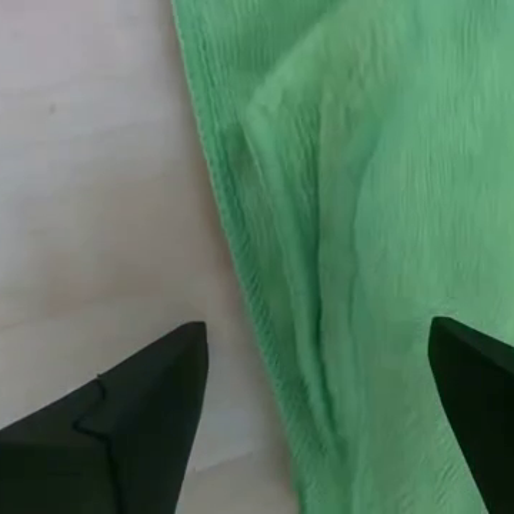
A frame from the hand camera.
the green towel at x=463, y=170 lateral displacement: Right: 0.034 meters.
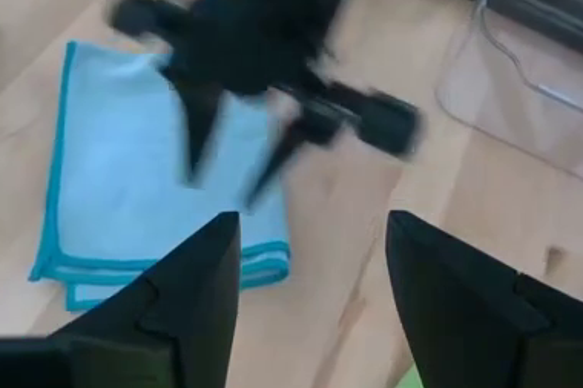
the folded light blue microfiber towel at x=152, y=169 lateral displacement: Left: 0.106 meters.
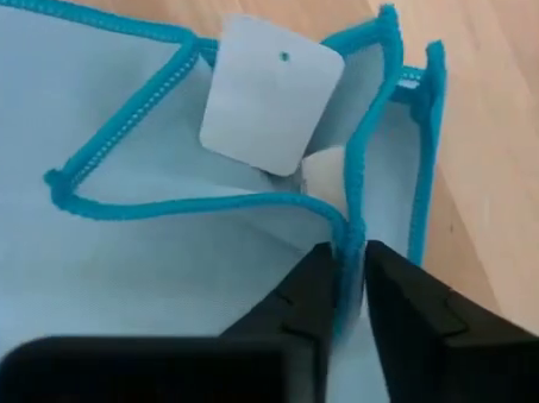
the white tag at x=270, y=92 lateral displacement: Left: 0.023 meters.
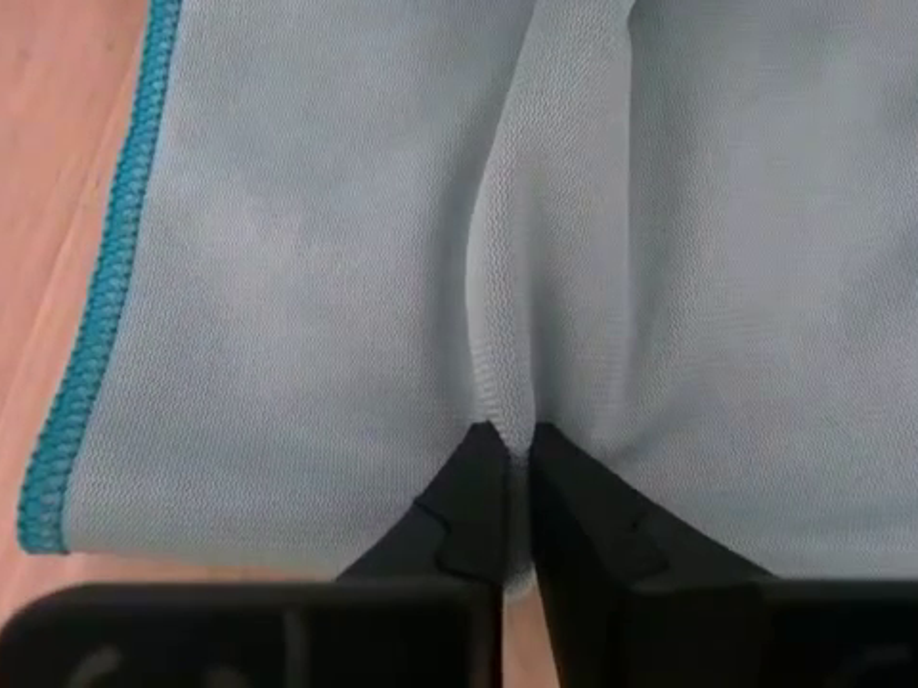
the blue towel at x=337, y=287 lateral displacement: Left: 0.032 meters.
